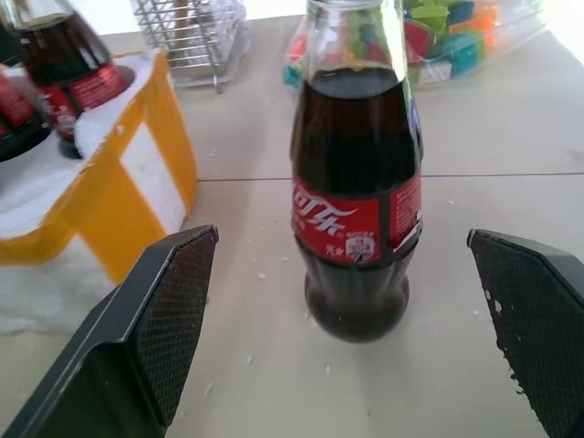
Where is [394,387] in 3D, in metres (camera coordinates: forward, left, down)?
(0.189, -0.057, 0.090)

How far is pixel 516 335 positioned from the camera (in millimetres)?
79

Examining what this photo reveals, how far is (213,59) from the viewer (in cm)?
43.6

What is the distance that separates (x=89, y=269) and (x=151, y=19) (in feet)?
1.201

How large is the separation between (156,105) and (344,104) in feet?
0.522

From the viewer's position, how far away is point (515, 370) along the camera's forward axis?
0.262 feet

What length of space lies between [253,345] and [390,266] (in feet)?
0.343

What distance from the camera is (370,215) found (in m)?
0.135

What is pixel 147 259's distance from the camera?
0.075 m

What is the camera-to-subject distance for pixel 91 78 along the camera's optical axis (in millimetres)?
207

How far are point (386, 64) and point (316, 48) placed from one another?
23 mm

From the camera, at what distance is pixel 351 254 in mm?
148

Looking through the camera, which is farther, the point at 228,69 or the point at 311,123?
the point at 228,69

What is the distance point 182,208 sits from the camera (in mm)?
271

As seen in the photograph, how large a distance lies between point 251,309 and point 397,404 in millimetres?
100

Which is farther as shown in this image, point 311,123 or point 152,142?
point 152,142

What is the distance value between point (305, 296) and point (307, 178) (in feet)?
0.380

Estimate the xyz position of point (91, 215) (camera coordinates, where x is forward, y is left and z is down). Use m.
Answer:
(0.168, 0.092, -0.001)

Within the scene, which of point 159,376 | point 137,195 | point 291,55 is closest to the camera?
point 159,376

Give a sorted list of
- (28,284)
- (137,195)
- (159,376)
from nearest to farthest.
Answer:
1. (159,376)
2. (28,284)
3. (137,195)

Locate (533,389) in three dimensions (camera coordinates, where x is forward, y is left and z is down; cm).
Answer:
(7.3, -5.1, 3.5)

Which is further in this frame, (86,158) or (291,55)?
(291,55)

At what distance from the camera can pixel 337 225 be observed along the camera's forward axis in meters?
0.141
